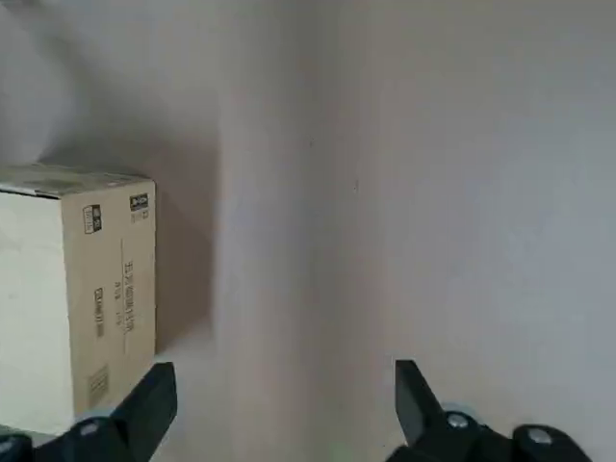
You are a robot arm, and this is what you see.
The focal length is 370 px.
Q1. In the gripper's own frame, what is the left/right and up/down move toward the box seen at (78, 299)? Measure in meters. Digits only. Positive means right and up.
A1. -0.290, -0.069

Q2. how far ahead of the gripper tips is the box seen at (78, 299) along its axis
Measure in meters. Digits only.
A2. 0.314

